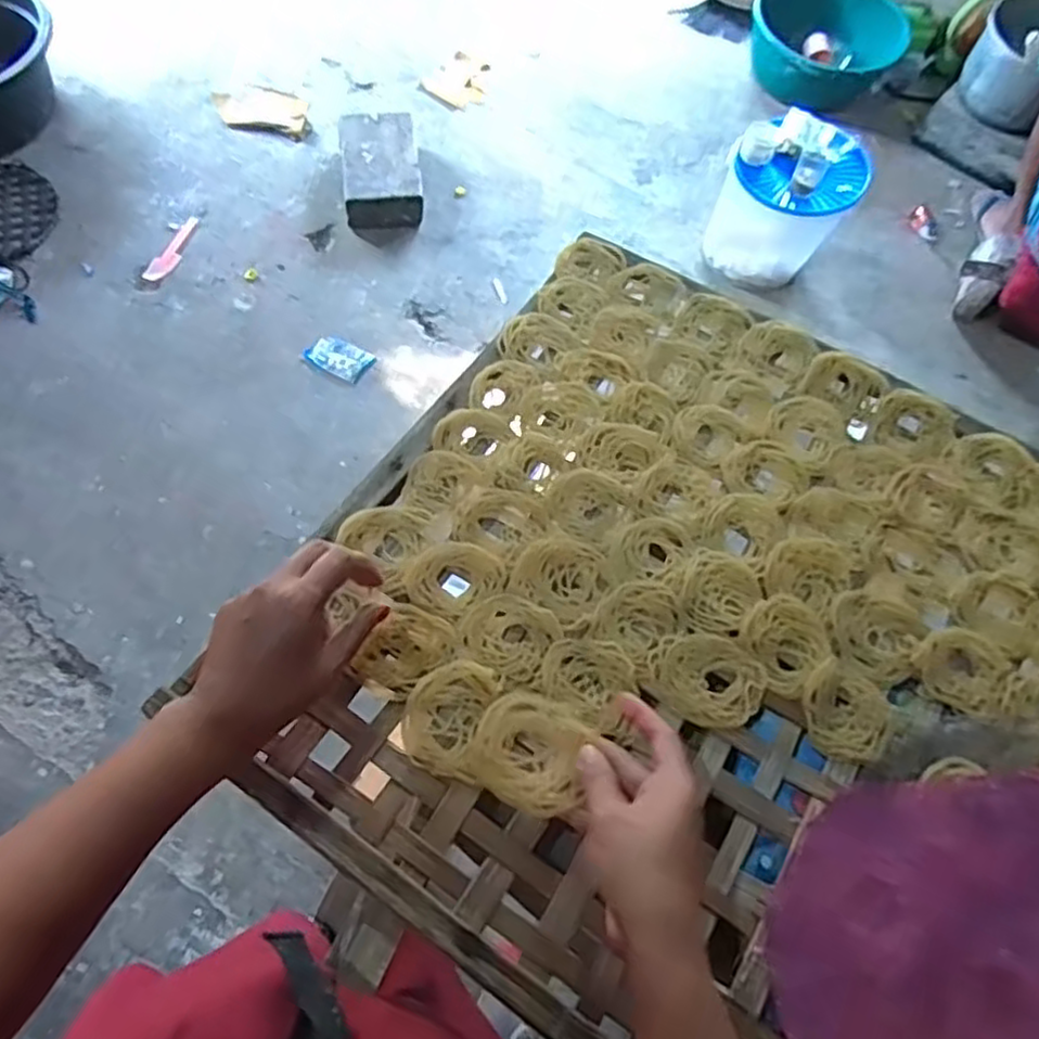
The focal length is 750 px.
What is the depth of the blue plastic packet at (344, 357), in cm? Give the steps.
Endpoints: (311, 345), (366, 371)
True size ≈ 14.4 cm
Apparent size = √((366 − 311)² + (371 − 345)²) = 61 px
Depth = focal length × true size / apparent size = 750 × 14.4 / 61 = 177.0 cm
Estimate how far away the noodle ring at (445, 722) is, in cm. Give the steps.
Endpoints: (462, 659), (438, 777)
True size ≈ 8.3 cm
Apparent size = √((462 − 438)² + (777 − 659)²) = 120 px
Depth = focal length × true size / apparent size = 750 × 8.3 / 120 = 51.9 cm
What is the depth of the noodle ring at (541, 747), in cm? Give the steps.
Endpoints: (471, 747), (576, 776)
True size ≈ 7.2 cm
Apparent size = √((576 − 471)² + (776 − 747)²) = 109 px
Depth = focal length × true size / apparent size = 750 × 7.2 / 109 = 49.5 cm
